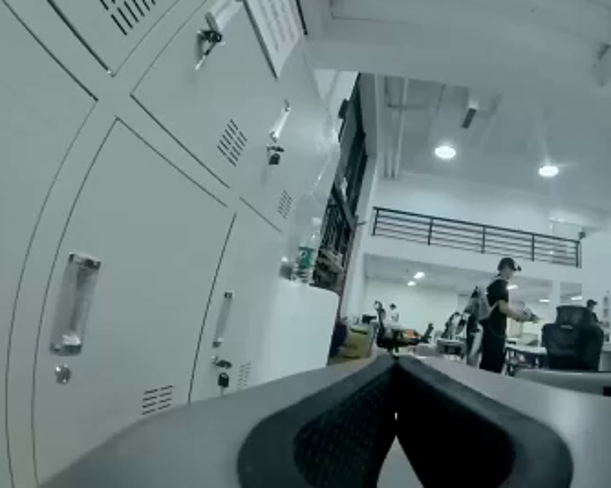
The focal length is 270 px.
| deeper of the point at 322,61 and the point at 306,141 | point at 322,61 |
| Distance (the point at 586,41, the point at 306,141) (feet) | 5.9 |
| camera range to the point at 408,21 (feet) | 4.2 |
